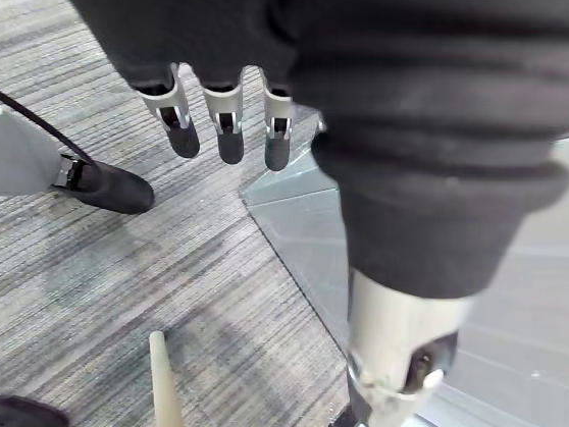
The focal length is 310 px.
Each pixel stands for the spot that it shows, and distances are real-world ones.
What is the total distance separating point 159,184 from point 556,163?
54.7 centimetres

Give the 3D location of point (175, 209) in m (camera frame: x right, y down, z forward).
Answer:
(-0.195, -0.006, 0.542)

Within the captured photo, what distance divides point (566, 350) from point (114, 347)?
1.819 feet

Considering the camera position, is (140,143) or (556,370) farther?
(140,143)

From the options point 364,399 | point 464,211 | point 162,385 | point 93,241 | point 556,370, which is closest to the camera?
point 464,211

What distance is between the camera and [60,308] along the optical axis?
1.532 ft

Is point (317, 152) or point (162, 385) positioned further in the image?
point (162, 385)

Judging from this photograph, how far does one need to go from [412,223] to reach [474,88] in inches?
1.01

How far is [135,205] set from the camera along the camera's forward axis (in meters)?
0.503

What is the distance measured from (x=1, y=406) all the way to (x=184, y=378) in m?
0.250

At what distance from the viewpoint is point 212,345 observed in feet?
1.796

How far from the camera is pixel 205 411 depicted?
1.751 feet

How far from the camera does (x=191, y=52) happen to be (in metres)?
0.070

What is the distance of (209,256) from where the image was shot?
0.559 m

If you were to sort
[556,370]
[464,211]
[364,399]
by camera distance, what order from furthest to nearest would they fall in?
[556,370], [364,399], [464,211]

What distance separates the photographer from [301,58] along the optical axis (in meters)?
0.060

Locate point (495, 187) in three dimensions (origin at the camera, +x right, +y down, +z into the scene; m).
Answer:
(0.039, -0.005, 0.058)

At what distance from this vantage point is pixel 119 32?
0.067m

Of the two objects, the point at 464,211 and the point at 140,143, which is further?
the point at 140,143

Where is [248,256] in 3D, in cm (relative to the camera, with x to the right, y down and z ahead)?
(-7.2, 8.3, 58.9)

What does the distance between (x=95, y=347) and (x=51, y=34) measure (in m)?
0.512

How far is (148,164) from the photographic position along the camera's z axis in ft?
1.737

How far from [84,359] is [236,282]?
0.262m
